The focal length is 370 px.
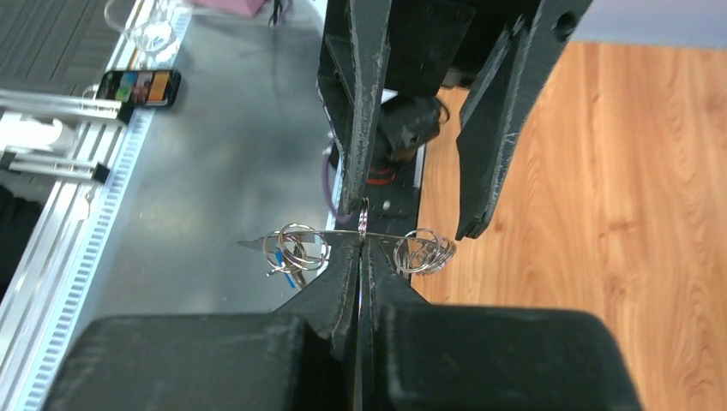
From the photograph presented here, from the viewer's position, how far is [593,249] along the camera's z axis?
19.98 inches

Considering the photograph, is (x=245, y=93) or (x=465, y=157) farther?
(x=245, y=93)

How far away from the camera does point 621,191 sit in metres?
0.531

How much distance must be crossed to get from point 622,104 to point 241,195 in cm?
61.6

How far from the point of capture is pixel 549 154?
1.830 feet

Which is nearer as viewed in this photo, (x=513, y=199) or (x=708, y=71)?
(x=513, y=199)

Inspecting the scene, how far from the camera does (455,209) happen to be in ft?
1.776

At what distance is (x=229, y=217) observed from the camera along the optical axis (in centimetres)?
56.2

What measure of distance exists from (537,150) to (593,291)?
21.7 cm

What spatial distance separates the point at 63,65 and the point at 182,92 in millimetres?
1644

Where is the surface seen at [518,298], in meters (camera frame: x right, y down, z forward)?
(0.214, 0.129, 0.495)

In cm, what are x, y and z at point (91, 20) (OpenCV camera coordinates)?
(-135.6, -92.7, 183.9)

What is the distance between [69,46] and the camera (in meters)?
1.792

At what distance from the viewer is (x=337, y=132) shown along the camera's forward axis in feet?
0.530

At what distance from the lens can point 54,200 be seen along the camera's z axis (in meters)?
0.596

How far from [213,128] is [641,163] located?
0.672 m

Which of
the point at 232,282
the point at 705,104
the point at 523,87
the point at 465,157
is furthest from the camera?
the point at 705,104

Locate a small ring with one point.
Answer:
(363, 214)
